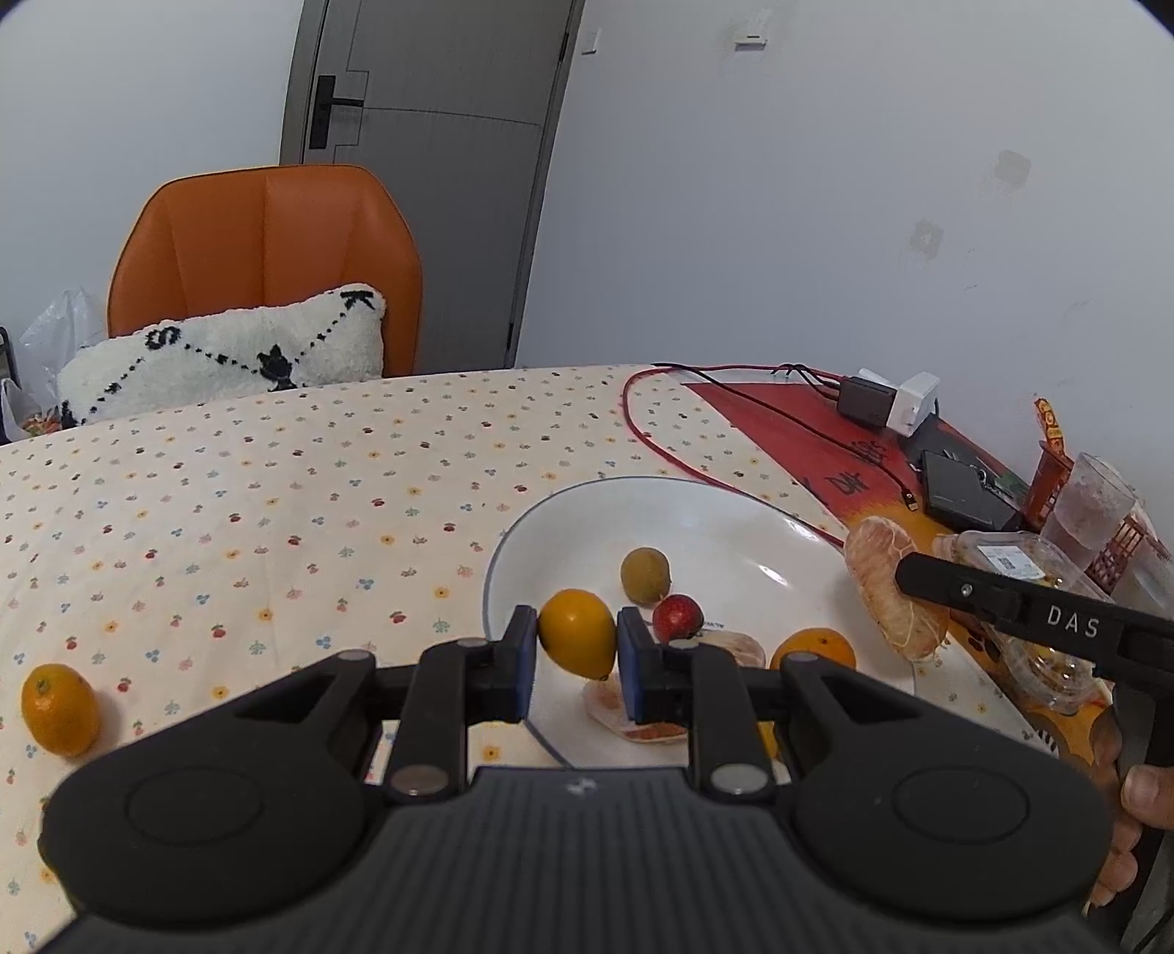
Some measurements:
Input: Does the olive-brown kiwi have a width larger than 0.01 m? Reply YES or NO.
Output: YES
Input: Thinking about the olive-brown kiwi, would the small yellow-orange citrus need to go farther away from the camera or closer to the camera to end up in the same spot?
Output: Farther
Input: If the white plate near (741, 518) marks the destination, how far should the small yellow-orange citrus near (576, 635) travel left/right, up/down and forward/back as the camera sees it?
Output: Right by 0.094 m, up by 0.024 m and forward by 0.161 m
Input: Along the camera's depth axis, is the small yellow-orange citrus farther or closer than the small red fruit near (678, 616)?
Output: Closer
